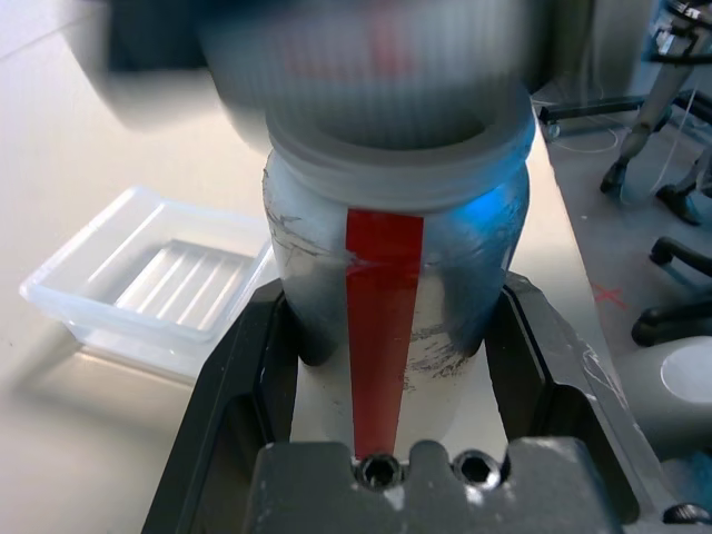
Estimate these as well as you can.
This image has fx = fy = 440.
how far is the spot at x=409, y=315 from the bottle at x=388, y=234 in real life 0.021 metres
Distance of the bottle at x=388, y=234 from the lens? 0.080 metres
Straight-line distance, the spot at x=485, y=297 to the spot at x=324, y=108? 0.054 metres
